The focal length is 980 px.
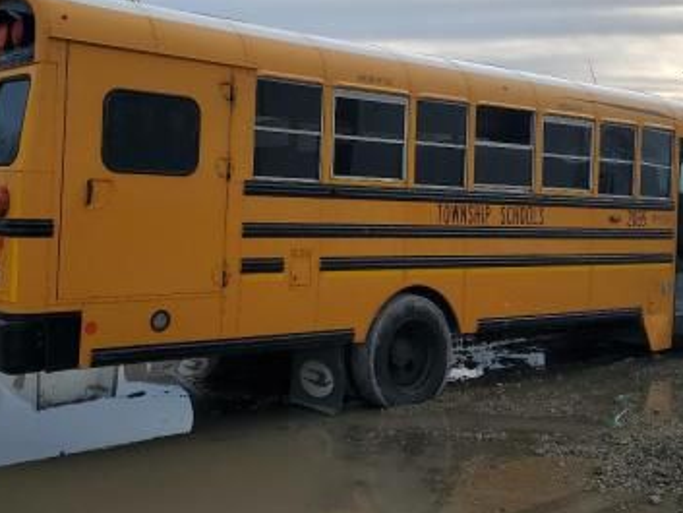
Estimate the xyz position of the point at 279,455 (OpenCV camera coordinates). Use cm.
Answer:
(-40, 127, 631)

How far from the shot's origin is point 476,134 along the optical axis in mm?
7727

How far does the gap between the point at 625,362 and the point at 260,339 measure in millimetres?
4672

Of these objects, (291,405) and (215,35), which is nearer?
(215,35)

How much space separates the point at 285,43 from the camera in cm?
659

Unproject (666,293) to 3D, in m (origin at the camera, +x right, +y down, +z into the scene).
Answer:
(3.21, 0.36, 9.91)

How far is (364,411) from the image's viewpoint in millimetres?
7386

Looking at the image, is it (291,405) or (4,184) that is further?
(291,405)

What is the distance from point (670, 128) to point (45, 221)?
6.50 m

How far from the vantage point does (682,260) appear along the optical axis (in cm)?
1024

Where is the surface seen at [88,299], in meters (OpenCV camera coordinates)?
(-1.47, 0.25, 5.61)

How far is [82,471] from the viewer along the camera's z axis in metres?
5.83

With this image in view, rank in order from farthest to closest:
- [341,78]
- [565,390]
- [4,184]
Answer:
[565,390], [341,78], [4,184]

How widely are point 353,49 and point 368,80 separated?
27cm

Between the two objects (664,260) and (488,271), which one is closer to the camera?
(488,271)

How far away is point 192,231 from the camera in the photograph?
6090 mm

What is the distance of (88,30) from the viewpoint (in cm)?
550

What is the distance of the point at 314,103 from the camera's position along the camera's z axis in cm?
668

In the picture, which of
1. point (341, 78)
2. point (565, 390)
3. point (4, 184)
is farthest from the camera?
point (565, 390)

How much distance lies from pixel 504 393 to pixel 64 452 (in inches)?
147

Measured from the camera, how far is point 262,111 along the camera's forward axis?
21.0ft

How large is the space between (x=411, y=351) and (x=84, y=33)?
3.55 m

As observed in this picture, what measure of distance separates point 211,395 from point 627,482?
3.36 meters
